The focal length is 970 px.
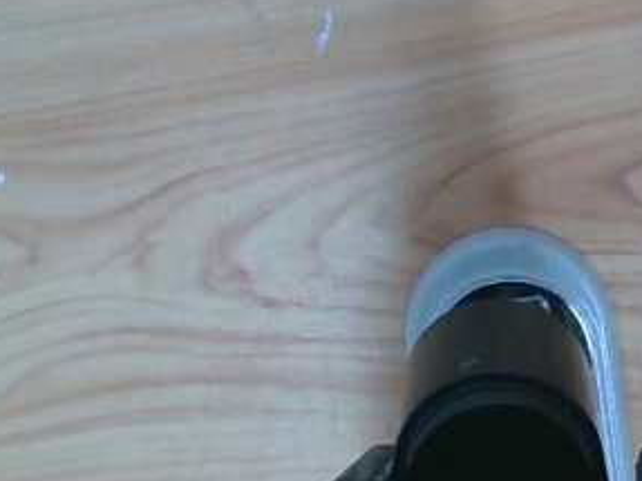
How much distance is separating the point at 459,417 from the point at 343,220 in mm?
68

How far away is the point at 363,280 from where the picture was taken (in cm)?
17.9

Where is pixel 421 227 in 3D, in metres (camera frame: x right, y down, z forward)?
(0.018, -0.002, 0.175)

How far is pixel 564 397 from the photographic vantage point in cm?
11.6

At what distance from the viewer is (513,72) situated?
0.550 feet

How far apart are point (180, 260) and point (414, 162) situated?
1.84 inches

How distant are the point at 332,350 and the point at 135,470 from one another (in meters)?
0.046

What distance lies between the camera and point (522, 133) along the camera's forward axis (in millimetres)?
169

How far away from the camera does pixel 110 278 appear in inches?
7.42

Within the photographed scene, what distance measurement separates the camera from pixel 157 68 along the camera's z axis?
18.0cm

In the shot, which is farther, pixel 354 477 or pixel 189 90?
pixel 189 90

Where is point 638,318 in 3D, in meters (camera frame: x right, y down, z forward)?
(0.058, 0.014, 0.169)

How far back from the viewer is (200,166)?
182 mm

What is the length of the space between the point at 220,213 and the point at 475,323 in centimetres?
6.6

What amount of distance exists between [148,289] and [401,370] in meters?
0.048

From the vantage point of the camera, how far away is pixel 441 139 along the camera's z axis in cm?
17.2

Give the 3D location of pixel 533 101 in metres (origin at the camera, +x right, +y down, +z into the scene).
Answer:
(0.037, -0.024, 0.167)

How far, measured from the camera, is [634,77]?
0.535 ft

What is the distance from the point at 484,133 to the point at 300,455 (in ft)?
0.230
